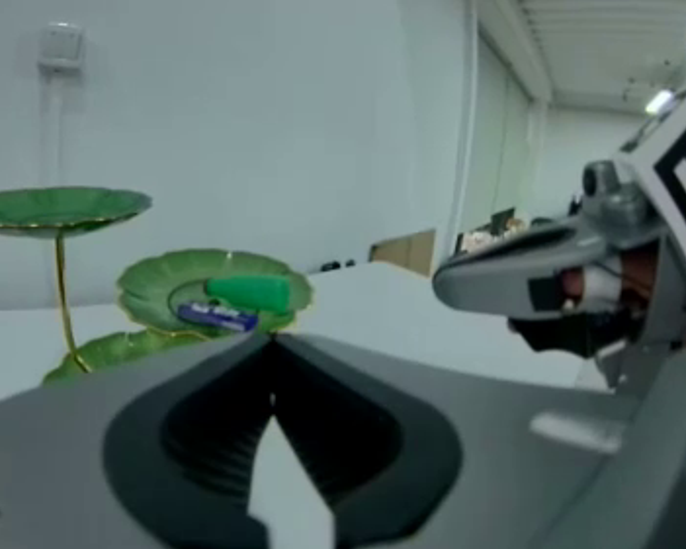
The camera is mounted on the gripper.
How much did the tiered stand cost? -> The photo can't tell me what the stand cost.
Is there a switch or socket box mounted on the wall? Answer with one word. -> Yes
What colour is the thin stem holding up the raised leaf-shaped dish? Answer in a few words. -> Shiny gold
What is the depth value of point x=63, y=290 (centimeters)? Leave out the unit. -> 20.2
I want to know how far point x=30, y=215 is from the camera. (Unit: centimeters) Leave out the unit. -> 17.9
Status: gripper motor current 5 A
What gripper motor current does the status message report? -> The status message reports a gripper motor current of 5 A.
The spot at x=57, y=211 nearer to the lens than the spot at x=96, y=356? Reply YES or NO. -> YES
